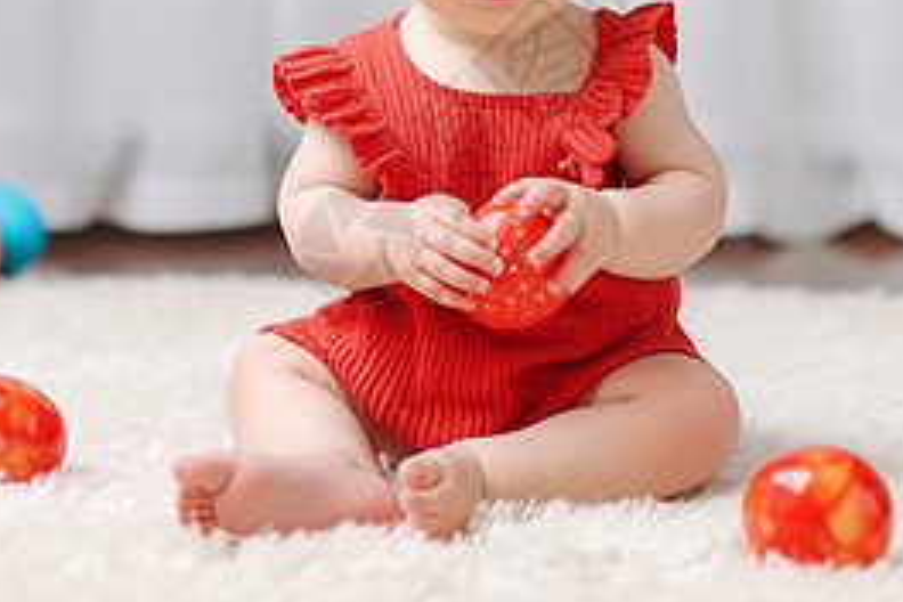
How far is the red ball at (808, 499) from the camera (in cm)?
152.0
